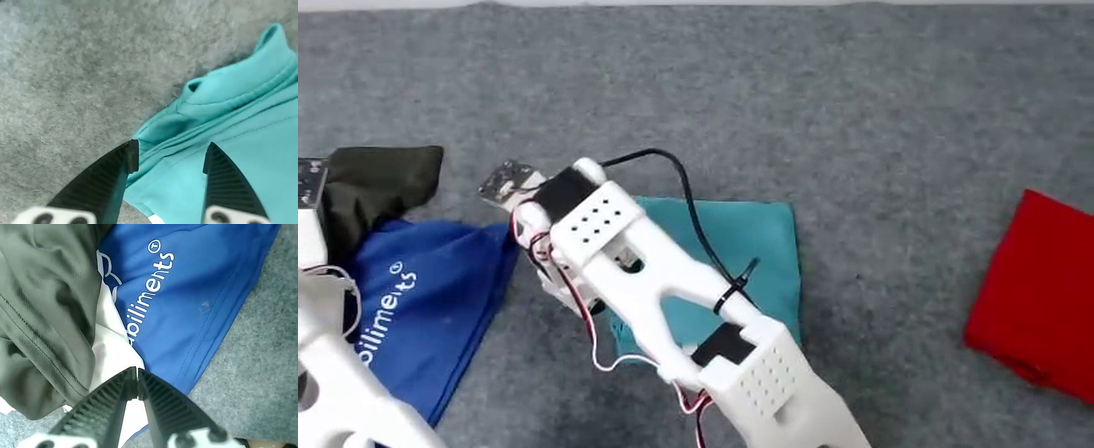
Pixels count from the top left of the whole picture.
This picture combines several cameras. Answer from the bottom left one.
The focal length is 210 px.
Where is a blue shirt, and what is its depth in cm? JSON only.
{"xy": [186, 293], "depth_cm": 19.8}
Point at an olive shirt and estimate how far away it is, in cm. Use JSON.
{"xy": [38, 307], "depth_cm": 16.7}
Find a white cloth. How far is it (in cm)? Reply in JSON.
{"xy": [109, 350], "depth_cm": 21.1}
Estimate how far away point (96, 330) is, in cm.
20.4
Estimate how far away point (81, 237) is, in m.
0.15
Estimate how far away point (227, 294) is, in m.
0.20
